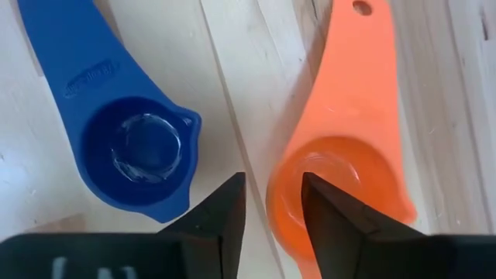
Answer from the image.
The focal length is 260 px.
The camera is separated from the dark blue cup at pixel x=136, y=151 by 4.8in.
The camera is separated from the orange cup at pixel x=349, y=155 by 4.7in.
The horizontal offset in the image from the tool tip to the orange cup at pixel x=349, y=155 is 1.4in right.
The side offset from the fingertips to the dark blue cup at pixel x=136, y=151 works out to 2.6in left.
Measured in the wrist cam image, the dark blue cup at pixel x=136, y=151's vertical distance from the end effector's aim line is 0.3in up.
